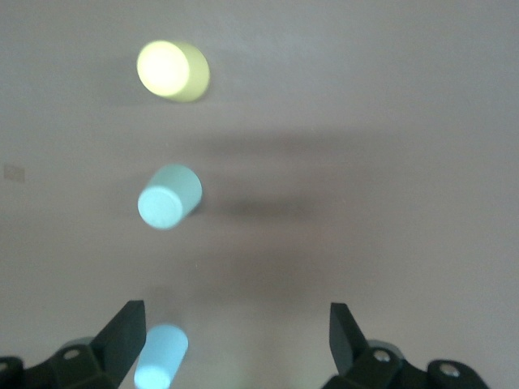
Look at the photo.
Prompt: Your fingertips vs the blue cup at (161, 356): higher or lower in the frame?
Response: The fingertips are higher in the frame.

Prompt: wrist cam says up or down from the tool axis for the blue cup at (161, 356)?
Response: Down, as the camera sees it.

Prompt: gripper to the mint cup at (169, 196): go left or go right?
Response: Going by the photo, left.

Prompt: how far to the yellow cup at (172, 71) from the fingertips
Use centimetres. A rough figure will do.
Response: Close to 28 cm.

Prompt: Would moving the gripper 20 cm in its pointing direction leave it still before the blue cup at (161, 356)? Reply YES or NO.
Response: YES

